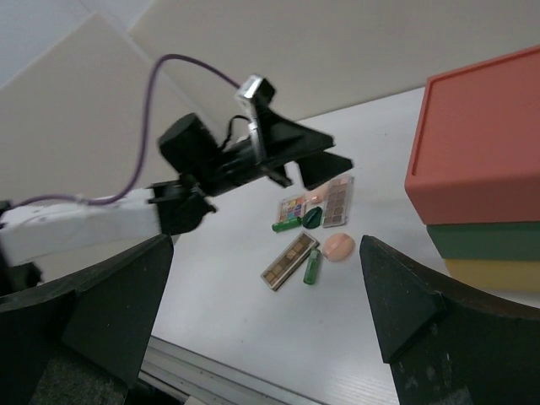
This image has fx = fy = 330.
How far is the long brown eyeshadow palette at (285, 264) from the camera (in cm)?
65.5
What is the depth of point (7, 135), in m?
0.740
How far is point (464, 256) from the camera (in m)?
0.394
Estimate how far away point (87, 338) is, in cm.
8.4
